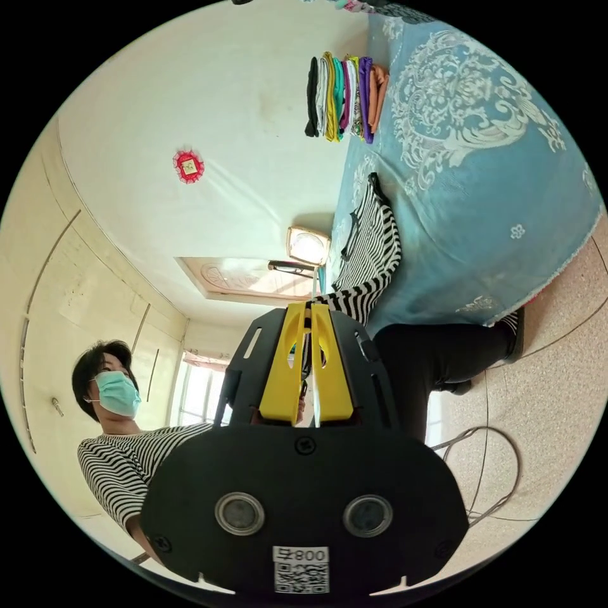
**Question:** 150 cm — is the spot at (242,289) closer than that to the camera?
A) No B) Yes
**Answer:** A

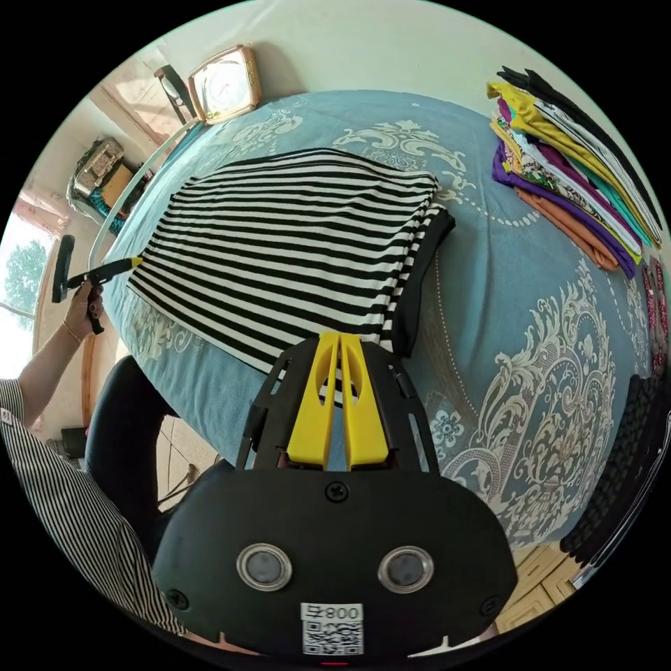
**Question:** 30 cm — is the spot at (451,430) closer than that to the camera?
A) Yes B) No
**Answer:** A

